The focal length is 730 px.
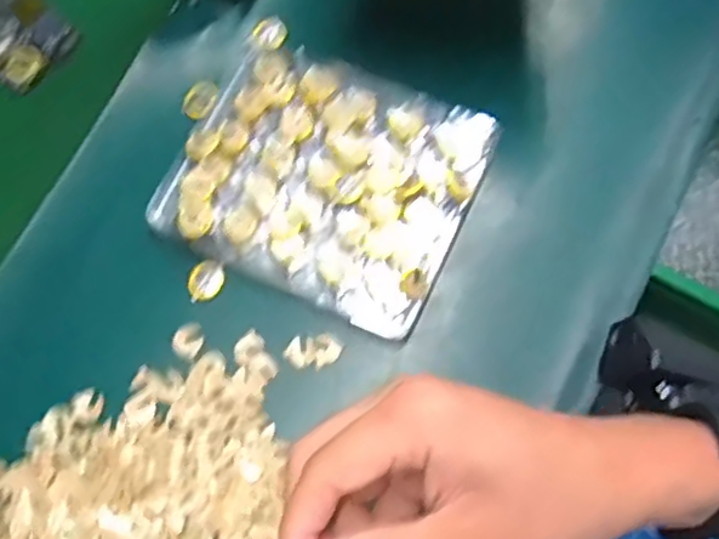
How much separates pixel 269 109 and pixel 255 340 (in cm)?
14.6

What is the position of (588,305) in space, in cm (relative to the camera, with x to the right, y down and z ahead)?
(13.8, 2.3, 45.2)

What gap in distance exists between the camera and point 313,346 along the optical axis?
432 millimetres

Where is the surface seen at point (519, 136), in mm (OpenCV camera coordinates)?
(105, -87, 507)

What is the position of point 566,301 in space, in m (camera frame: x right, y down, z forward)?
(0.126, 0.021, 0.458)

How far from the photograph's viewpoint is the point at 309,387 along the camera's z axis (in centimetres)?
42.6

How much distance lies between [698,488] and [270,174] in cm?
28.8

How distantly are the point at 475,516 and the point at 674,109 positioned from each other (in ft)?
1.158

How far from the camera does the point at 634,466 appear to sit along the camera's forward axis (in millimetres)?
285

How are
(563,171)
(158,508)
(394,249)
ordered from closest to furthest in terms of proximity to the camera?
(158,508), (394,249), (563,171)

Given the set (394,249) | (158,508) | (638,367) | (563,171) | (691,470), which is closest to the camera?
(691,470)

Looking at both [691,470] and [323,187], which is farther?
[323,187]

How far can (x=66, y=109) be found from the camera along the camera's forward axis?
665 millimetres

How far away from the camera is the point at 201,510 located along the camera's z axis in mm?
393

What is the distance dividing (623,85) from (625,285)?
0.145m

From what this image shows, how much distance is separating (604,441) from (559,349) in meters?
0.150

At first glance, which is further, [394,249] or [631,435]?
[394,249]

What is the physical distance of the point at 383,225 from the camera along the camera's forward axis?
441 mm

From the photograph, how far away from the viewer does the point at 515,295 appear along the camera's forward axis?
46.1 centimetres

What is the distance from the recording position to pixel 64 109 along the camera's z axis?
66.4cm

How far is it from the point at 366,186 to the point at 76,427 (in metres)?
0.222

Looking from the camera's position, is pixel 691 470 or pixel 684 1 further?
pixel 684 1

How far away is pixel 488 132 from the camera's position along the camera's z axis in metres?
0.458
